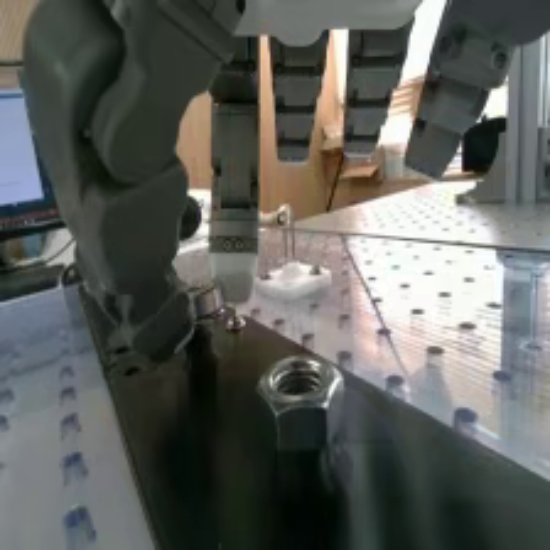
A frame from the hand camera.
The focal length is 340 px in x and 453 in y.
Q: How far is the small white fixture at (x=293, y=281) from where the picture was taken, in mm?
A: 217 mm
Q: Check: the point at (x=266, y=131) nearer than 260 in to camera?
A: Yes
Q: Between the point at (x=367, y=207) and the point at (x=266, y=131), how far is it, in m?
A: 2.586 m
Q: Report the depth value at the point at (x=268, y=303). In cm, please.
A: 20.8 cm
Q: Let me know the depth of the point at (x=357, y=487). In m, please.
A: 0.075 m
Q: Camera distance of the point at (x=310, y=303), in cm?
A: 19.7 cm
